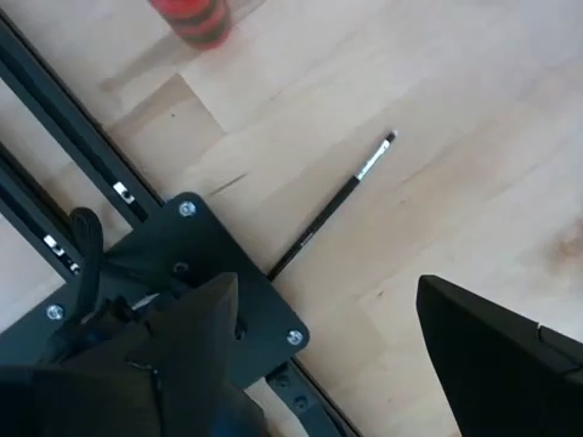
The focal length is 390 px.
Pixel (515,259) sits 277 mm from the camera.
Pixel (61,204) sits 251 mm from the camera.
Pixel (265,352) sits 253 mm from the camera.
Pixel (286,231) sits 263 mm from the camera.
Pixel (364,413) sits 295 mm from the camera.
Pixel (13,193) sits 229 mm from the camera.
